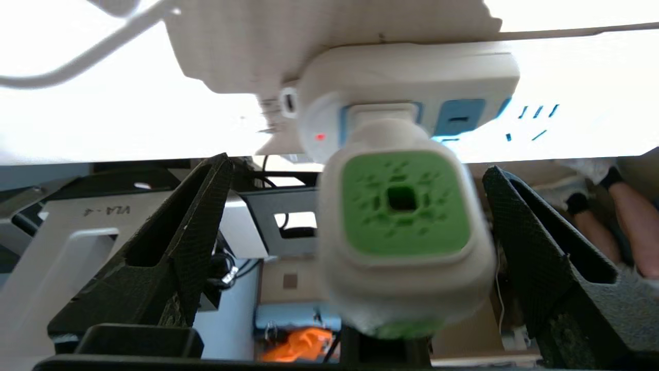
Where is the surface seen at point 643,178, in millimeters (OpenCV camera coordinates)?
(1301, -21, 1333)

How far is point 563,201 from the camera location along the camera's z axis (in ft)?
4.551

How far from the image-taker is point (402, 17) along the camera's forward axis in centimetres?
15.6

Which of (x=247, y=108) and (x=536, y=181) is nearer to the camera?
(x=247, y=108)

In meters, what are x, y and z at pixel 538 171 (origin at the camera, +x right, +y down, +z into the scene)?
(0.932, -0.052, 1.453)

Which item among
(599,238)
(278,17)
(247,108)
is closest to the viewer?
(278,17)

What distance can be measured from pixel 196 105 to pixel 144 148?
0.060 m

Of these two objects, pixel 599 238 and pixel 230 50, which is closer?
pixel 230 50

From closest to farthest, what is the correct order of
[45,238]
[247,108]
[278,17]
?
[278,17], [247,108], [45,238]

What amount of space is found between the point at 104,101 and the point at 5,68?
5.1 centimetres

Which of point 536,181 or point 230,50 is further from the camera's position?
point 536,181

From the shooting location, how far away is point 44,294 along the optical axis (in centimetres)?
35.6

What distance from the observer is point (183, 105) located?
0.661 ft

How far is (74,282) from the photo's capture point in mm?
387

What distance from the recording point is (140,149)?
22.9cm

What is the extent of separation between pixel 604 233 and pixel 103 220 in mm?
1660

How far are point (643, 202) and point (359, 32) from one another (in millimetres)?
1588

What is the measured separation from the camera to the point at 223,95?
19.4 centimetres

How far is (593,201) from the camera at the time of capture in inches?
54.00

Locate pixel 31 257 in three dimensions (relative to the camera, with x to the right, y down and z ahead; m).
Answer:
(-0.348, 0.087, 0.374)

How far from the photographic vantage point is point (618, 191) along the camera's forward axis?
1278 millimetres

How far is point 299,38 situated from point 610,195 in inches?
63.92
